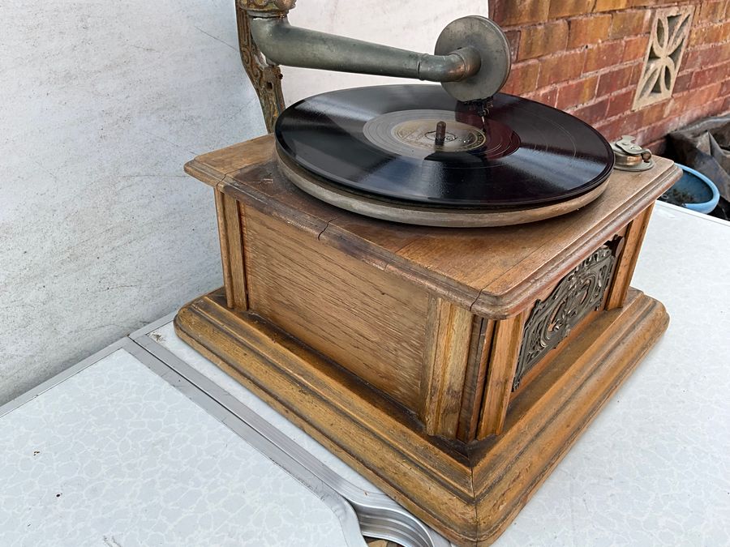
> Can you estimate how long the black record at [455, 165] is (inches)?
10.0 in
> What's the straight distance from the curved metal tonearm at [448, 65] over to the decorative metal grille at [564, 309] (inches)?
8.1 in
